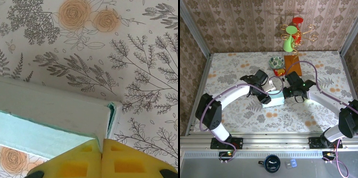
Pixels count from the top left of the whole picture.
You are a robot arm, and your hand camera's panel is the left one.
Depth of the box at (16, 117) from the viewer?
4.1 inches
what's the in-plane offset to the box at (16, 117) from the tool tip's line
1.9 inches left, then 0.3 inches up
